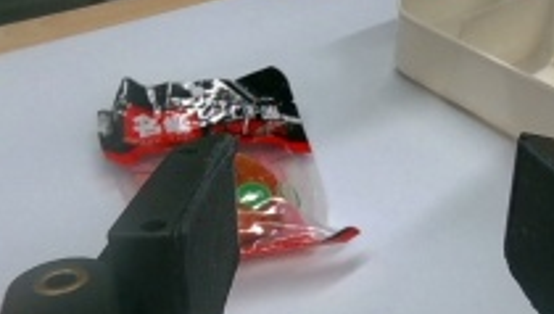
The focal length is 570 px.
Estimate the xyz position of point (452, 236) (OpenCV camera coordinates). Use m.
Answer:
(0.096, 0.043, 0.302)

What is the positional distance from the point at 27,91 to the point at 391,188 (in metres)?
0.234

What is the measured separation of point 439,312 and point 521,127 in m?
0.160

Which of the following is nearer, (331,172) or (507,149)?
(331,172)

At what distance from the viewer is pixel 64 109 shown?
1.201 feet

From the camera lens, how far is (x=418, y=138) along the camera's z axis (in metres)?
0.372

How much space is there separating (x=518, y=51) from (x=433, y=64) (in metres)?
0.099

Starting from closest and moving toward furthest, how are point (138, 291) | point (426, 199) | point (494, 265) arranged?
point (138, 291), point (494, 265), point (426, 199)

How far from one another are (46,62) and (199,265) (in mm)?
361

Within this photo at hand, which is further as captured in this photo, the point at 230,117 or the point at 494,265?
the point at 230,117

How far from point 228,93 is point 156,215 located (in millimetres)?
288

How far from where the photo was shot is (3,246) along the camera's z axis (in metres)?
0.278

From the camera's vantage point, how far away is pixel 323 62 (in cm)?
44.0

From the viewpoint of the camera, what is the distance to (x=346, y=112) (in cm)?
38.9

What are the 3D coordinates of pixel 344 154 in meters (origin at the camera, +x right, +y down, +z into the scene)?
(0.042, -0.001, 0.352)

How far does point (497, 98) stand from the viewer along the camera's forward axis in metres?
0.366

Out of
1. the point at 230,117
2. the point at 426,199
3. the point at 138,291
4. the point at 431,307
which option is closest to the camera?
the point at 138,291

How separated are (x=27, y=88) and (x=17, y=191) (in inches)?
3.84

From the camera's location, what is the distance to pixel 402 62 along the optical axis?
16.51 inches

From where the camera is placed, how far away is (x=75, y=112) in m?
0.365

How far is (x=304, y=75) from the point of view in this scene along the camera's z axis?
0.422 meters

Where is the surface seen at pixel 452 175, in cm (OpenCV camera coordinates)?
(10.8, 1.1, 34.3)
